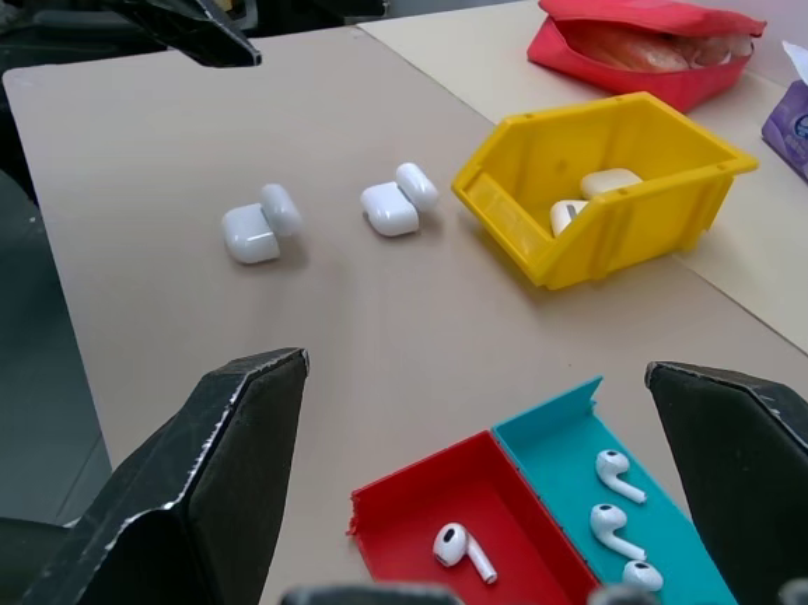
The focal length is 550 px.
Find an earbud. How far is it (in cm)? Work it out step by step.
Location: (611, 465)
Opposite edges: (604, 451), (628, 497)
Apparent span = √((628 − 604)² + (497 − 451)²) = 52 px
Actual span ≈ 2.4 cm
Distance from the camera = focal length × actual span ÷ apparent span = 550 × 2.4 ÷ 52 = 25.4 cm
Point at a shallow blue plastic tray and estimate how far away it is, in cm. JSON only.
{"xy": [555, 441], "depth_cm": 28.9}
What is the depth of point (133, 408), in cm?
28.7
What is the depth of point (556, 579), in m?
0.24
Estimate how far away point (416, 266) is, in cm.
38.4
